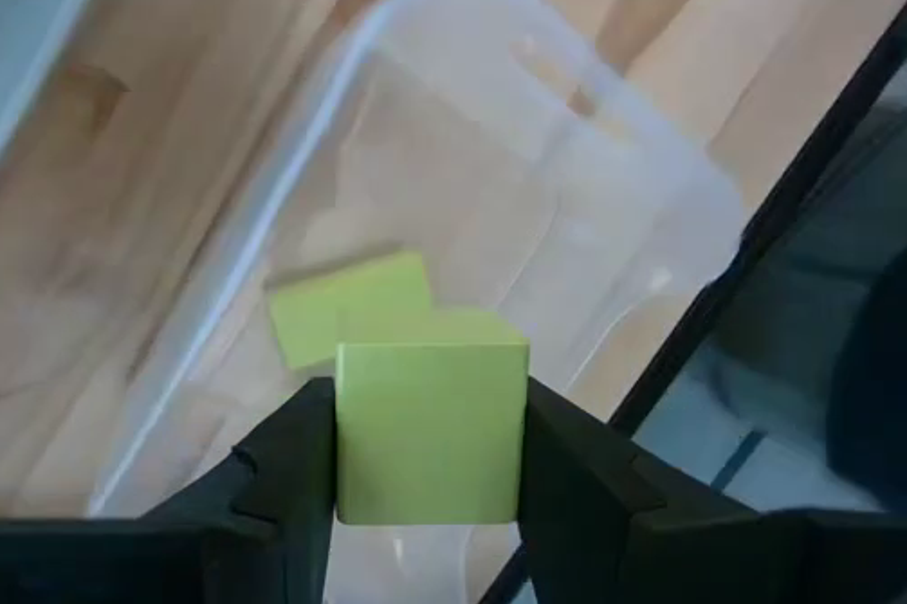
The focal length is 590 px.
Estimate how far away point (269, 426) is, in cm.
8.2
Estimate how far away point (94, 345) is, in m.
0.210
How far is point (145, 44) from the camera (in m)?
0.182
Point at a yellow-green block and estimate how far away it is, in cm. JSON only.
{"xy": [430, 366], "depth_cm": 8.8}
